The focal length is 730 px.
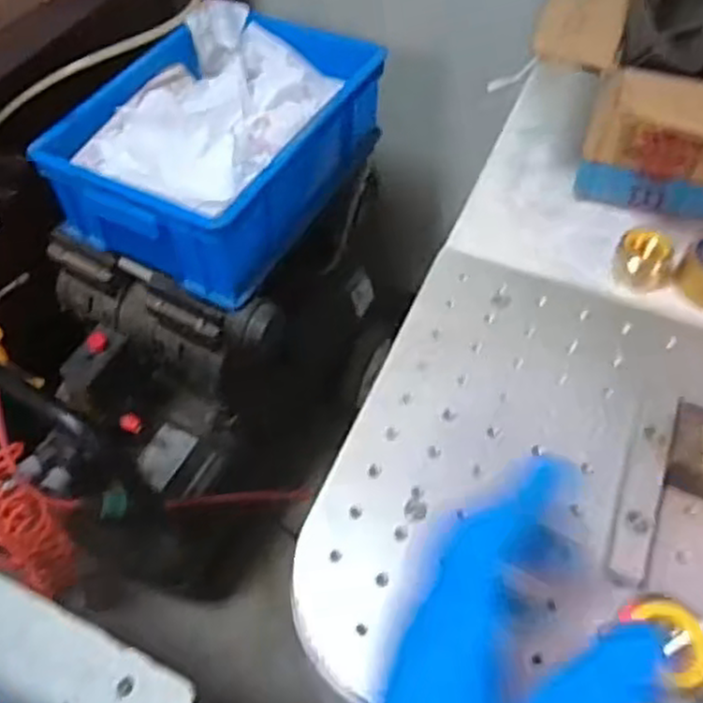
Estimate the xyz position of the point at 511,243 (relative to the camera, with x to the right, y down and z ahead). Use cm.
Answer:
(10.9, -7.7, 51.3)

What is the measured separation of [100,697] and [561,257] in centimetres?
50.6

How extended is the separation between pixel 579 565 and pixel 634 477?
5.5 cm

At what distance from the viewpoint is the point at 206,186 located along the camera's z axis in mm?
746

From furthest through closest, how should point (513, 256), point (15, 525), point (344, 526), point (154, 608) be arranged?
point (154, 608) → point (15, 525) → point (513, 256) → point (344, 526)

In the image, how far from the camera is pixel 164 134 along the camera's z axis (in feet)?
2.582

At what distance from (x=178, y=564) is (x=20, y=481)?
0.260m

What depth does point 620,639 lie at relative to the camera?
245 millimetres

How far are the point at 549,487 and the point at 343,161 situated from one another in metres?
0.524

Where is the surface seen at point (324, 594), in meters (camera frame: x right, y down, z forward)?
(-0.015, 0.115, 0.381)

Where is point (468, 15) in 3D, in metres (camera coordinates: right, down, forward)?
(0.144, -0.411, 0.856)

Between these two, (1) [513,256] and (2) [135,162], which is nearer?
(1) [513,256]

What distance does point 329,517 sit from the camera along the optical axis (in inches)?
16.07

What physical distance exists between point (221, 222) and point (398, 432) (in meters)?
0.315

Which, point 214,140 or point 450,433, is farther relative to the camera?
point 214,140

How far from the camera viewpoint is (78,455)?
798 millimetres

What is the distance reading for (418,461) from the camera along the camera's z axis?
423 mm

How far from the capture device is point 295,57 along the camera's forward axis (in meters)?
0.838

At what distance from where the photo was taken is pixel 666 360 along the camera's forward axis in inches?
17.92

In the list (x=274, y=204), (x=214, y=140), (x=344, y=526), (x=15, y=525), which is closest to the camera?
(x=344, y=526)

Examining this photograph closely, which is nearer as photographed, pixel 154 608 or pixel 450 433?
pixel 450 433

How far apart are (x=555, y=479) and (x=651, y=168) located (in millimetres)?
229

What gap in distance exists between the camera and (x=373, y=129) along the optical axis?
0.872 meters
